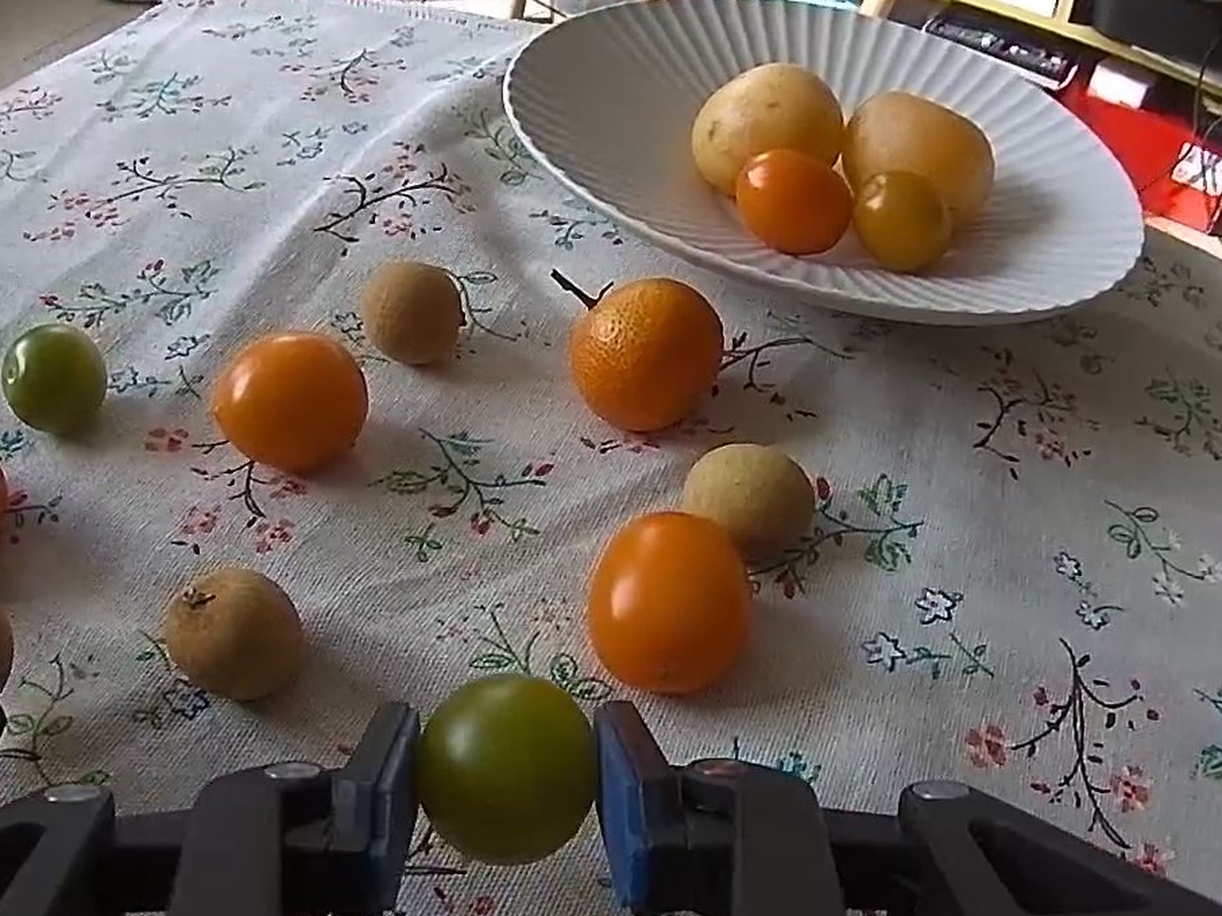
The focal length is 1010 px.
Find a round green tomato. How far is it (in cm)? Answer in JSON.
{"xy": [507, 768], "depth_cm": 12.9}
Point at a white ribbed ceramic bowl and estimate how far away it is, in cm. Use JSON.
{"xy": [649, 64], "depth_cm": 33.6}
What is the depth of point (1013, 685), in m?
0.188
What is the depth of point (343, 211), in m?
0.298
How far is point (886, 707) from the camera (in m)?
0.184
